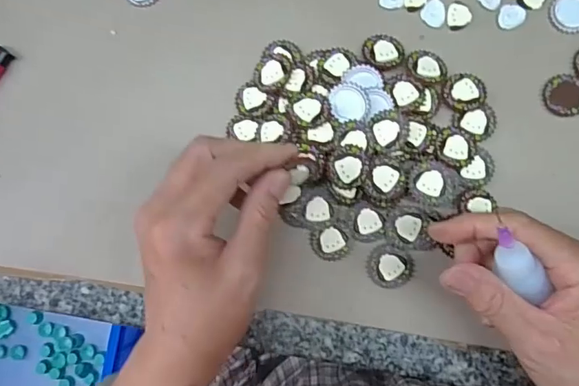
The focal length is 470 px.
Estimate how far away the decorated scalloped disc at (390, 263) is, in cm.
31.1
